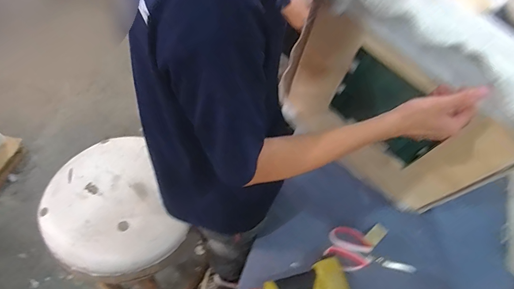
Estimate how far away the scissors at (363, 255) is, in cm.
79.8
